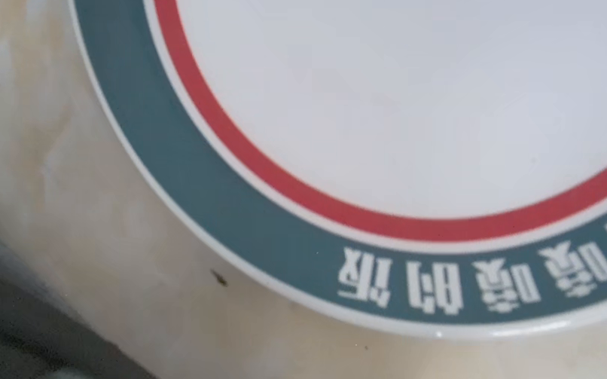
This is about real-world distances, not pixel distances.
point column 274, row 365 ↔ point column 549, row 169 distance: 76 mm
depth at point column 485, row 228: 114 mm
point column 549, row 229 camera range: 113 mm
